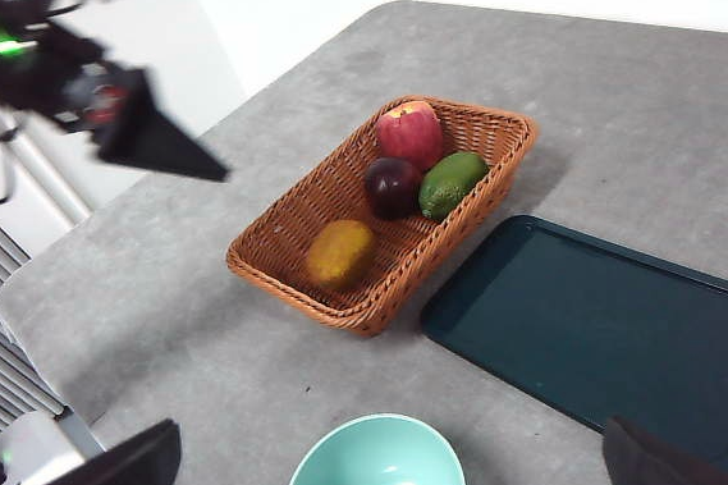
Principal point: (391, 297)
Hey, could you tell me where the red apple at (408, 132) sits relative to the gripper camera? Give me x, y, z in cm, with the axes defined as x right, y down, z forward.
(1.7, -17.0, 59.2)
